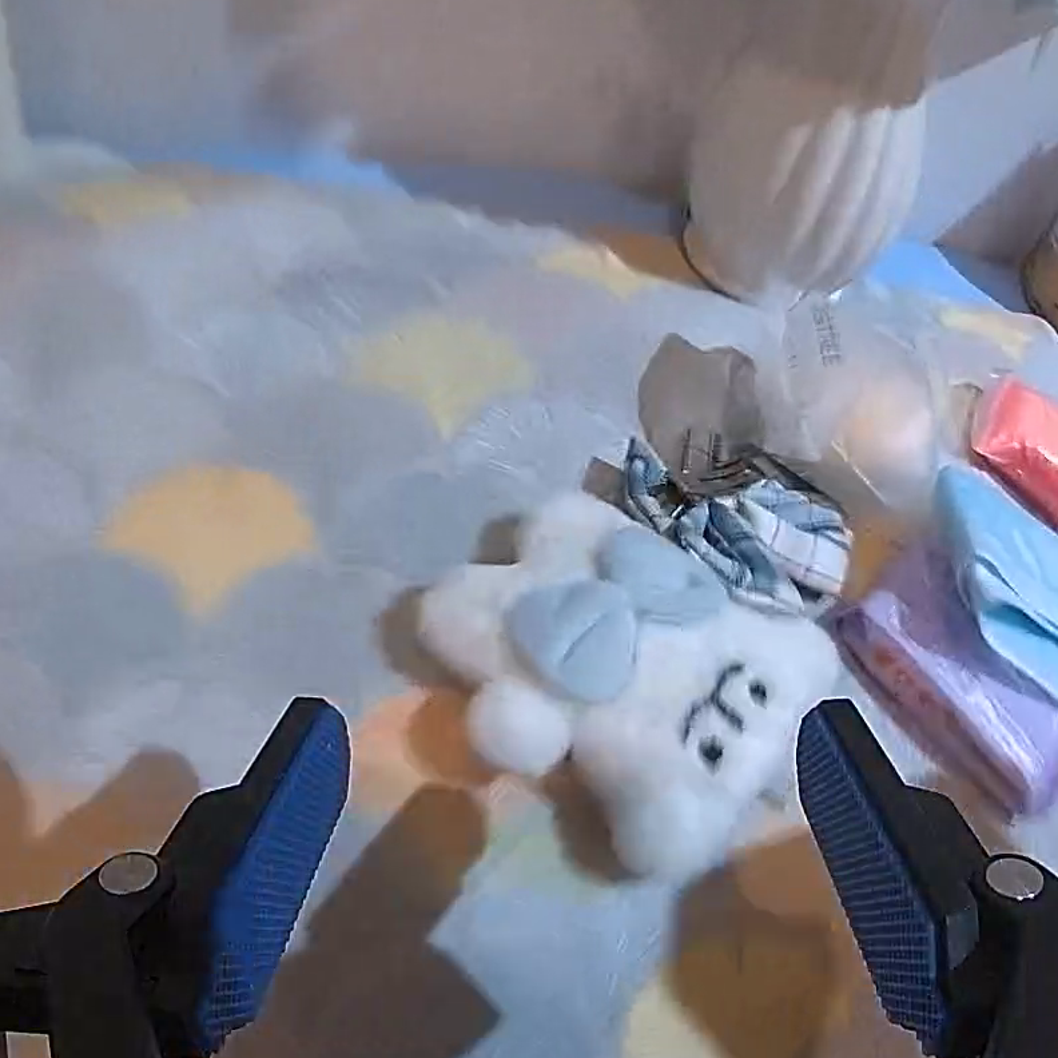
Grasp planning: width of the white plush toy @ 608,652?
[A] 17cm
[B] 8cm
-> B
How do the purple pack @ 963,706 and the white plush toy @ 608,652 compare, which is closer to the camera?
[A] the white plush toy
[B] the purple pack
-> A
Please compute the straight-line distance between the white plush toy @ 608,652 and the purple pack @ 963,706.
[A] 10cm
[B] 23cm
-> A
